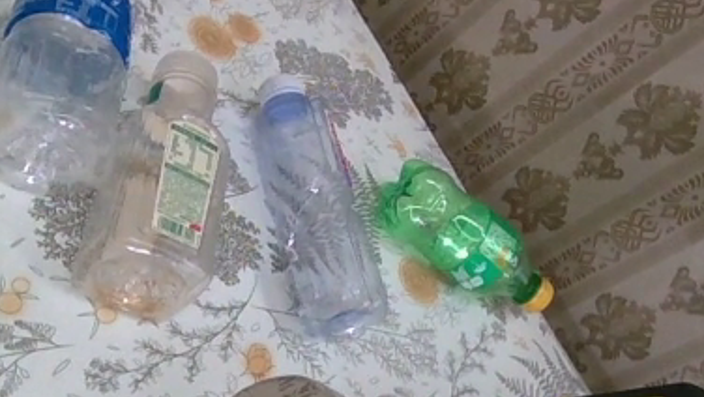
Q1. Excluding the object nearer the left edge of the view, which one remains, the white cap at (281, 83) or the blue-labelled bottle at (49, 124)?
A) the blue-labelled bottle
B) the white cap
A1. B

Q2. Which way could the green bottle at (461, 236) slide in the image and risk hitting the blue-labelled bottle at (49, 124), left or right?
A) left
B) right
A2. A

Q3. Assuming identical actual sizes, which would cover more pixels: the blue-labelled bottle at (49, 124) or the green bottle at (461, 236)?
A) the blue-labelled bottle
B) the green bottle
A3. A

